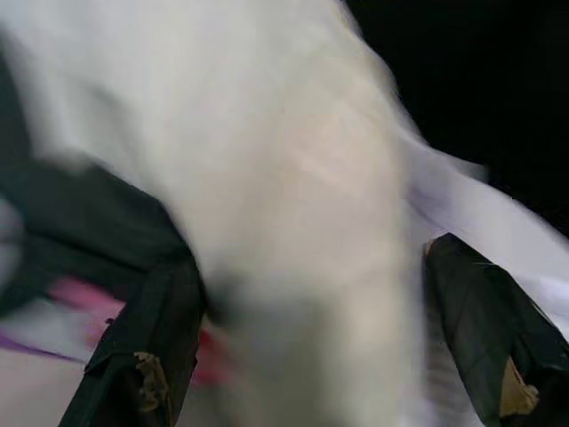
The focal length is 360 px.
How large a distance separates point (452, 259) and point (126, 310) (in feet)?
0.252

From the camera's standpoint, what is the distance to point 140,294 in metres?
0.077

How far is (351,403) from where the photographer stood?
80 mm

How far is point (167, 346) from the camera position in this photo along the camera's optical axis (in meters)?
0.071

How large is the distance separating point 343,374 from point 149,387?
41 mm

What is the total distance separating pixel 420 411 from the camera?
0.268 feet

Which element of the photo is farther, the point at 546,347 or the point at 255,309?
the point at 255,309

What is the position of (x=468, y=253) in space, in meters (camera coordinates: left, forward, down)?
(-0.046, 0.090, 0.012)

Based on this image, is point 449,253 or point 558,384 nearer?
point 558,384

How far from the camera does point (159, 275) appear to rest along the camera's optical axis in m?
0.083

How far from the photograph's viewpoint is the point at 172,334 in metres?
0.074

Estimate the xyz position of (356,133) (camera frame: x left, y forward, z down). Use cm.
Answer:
(-1.8, 8.9, -1.8)

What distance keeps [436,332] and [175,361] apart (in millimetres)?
60

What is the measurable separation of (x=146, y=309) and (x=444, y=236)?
76mm

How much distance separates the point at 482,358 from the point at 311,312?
0.038 metres

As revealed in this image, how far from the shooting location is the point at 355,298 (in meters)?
0.081

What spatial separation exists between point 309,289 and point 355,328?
1.3 cm

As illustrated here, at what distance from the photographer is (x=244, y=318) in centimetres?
8.5

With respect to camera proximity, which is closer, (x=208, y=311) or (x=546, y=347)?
(x=546, y=347)

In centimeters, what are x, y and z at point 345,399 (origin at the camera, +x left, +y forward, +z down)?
(-1.4, 8.0, 4.3)

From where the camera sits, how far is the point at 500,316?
0.070 meters
